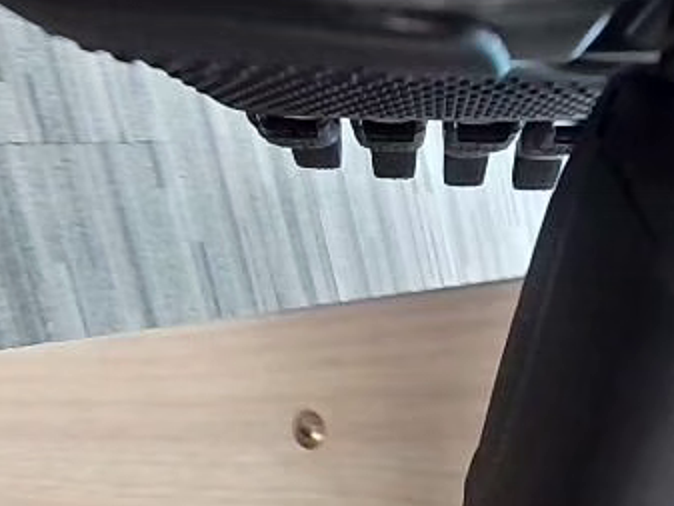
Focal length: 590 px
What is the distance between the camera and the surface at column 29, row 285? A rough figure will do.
About 80 cm
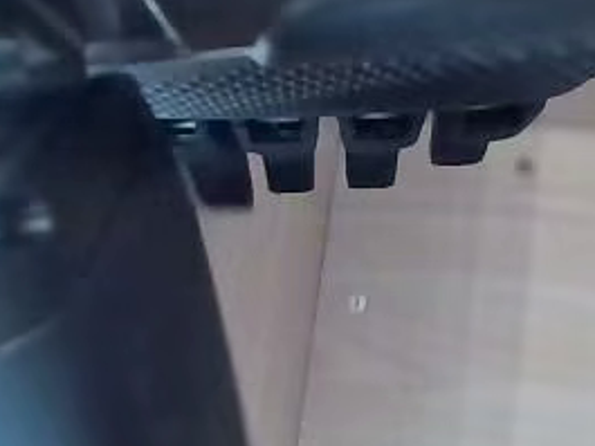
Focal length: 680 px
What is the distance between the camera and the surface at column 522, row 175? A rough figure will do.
About 46 cm
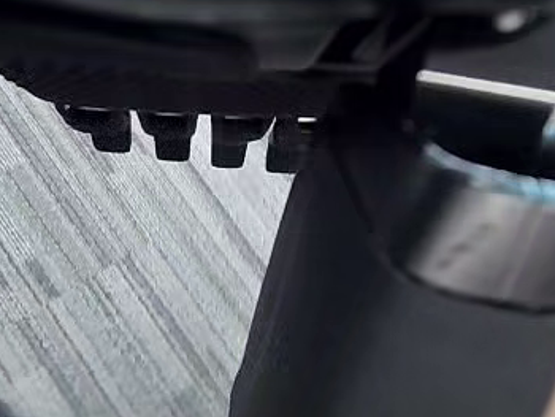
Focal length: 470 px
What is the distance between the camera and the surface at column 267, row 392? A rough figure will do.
About 6 cm
